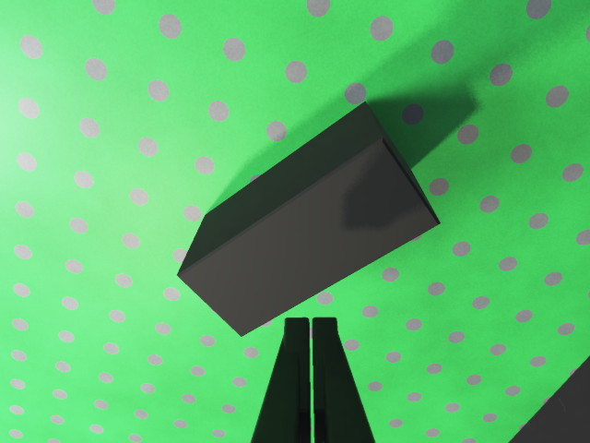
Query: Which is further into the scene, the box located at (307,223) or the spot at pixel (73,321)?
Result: the spot at pixel (73,321)
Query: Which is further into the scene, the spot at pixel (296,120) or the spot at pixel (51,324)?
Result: the spot at pixel (51,324)
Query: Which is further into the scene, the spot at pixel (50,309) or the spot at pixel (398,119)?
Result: the spot at pixel (50,309)
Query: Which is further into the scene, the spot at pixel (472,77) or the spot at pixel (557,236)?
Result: the spot at pixel (557,236)
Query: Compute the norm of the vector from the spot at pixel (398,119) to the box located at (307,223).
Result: 5.9 cm
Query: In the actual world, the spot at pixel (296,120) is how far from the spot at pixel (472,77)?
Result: 6.4 cm
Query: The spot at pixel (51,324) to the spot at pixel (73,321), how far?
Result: 1.2 cm
